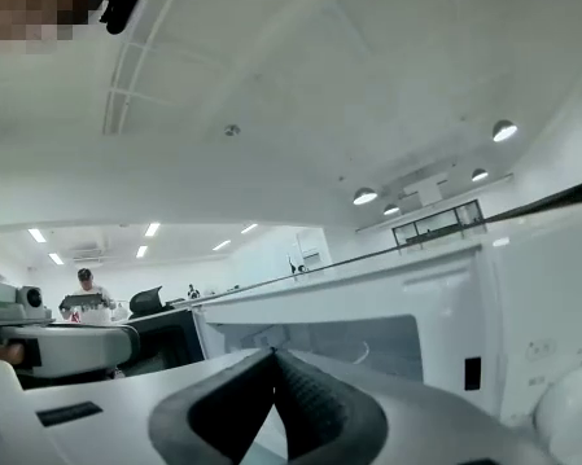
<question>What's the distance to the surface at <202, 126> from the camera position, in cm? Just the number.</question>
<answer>249.1</answer>
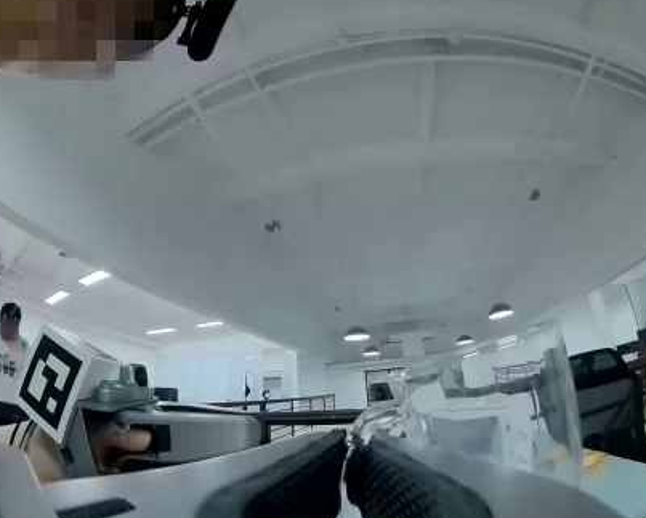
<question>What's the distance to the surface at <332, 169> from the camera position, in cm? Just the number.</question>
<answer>281.0</answer>
